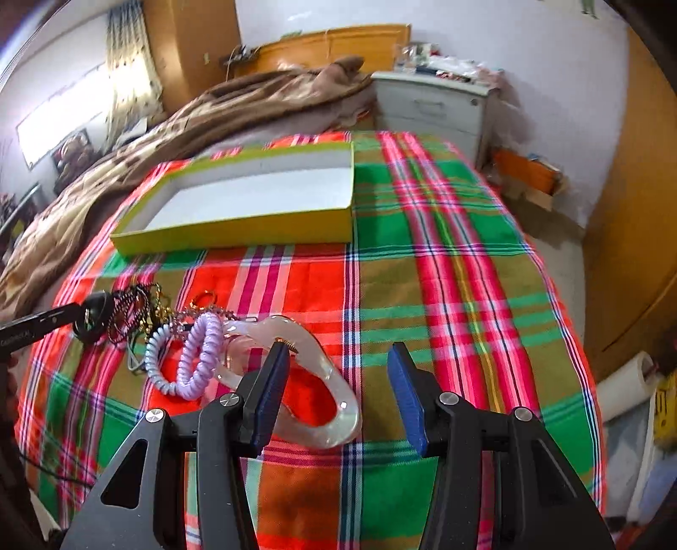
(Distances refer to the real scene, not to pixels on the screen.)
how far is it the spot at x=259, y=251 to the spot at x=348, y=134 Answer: About 280 mm.
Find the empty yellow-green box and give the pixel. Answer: x=236, y=231
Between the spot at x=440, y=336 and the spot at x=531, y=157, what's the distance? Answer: ~1083 mm
